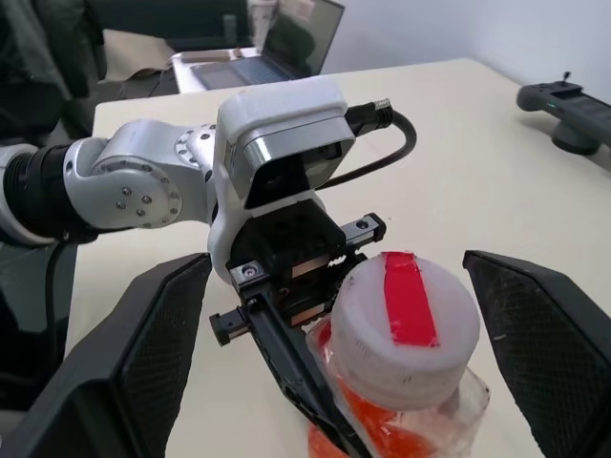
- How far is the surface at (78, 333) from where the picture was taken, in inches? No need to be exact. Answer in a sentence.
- The camera is separated from the surface at (78, 333) by 12 in.
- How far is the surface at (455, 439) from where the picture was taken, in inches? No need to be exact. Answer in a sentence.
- The camera is separated from the surface at (455, 439) by 4 in.
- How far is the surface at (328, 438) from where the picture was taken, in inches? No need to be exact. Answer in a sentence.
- The camera is separated from the surface at (328, 438) by 5 in.
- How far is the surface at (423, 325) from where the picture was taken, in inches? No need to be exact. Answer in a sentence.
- The camera is separated from the surface at (423, 325) by 4 in.
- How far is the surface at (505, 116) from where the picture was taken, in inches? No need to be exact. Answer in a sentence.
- The camera is separated from the surface at (505, 116) by 25 in.
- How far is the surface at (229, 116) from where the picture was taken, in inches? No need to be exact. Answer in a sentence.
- The camera is separated from the surface at (229, 116) by 5 in.
